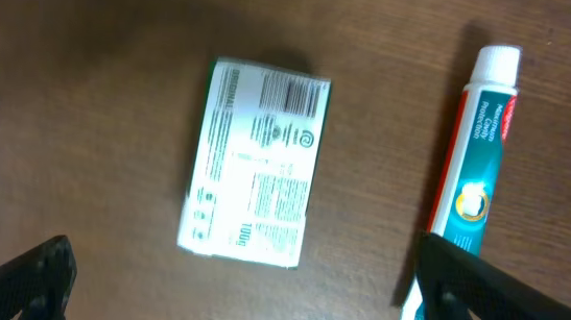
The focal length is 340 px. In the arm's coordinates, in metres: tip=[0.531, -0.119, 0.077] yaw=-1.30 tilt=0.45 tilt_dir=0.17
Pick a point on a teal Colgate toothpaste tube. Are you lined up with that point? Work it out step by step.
Teal Colgate toothpaste tube: pixel (465, 194)
Going straight down, the gripper lands at: (229, 212)
Offset right in the picture ≈ 0.115 m
Offset up in the picture ≈ 0.006 m
Picture right, in the arm's axes = (cos(yaw), sin(yaw)) = (cos(-1.30), sin(-1.30)) = (0.267, -0.964)
Picture up, in the arm's axes = (-sin(yaw), cos(yaw)) = (0.964, 0.267)
Move = offset right * picture right + offset up * picture up = 0.115 * (0.267, -0.964) + 0.006 * (0.964, 0.267) = (0.036, -0.109) m
New position = tip + move = (0.531, -0.119) + (0.036, -0.109) = (0.567, -0.228) m
Distance to move = sqrt(0.036^2 + (-0.109)^2) = 0.115 m
Lined up (within 0.02 m)? 0.115 >= 0.02, so no
